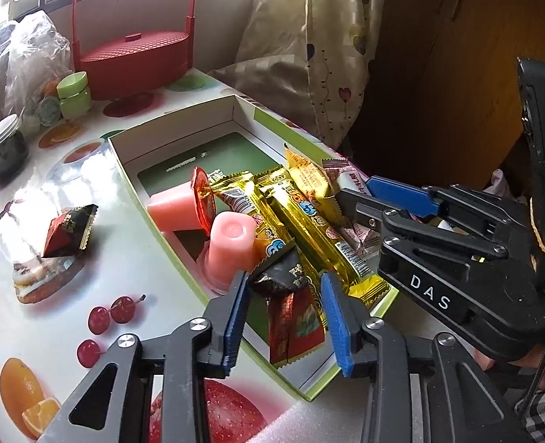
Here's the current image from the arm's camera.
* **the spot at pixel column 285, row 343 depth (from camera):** 10.3 cm
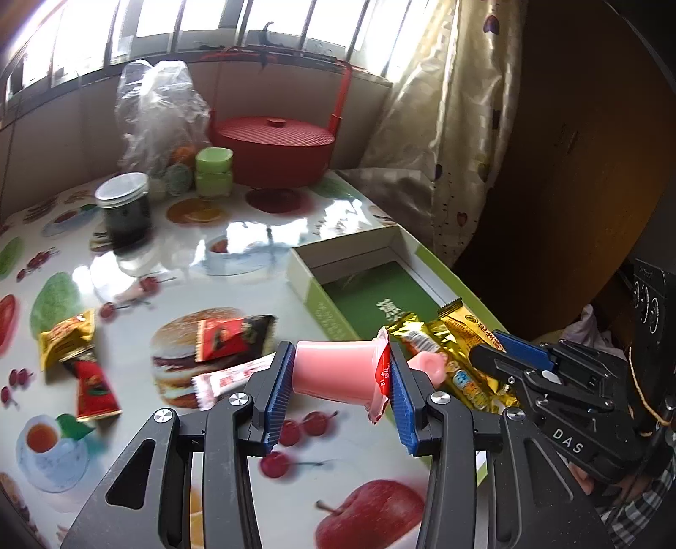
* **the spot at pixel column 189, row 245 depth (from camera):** 25.0 cm
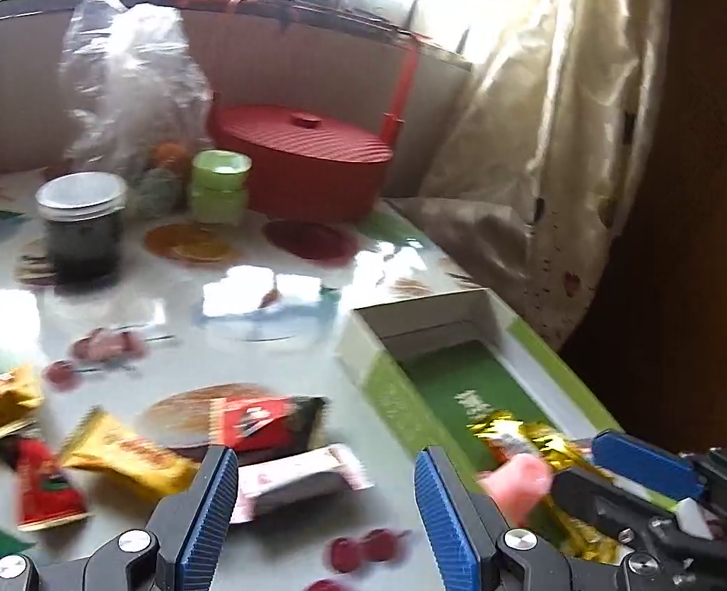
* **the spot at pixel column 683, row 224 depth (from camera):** 73.3 cm
